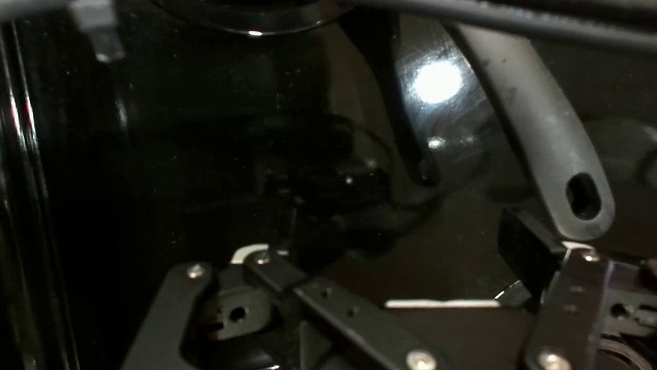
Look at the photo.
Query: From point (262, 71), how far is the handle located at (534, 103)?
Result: 168 millimetres.
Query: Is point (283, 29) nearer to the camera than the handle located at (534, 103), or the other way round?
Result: The handle located at (534, 103).
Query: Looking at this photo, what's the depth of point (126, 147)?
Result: 252 millimetres.
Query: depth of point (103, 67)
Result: 244 millimetres.
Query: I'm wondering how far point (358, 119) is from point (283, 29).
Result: 79 millimetres.
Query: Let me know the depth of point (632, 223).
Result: 294 millimetres.
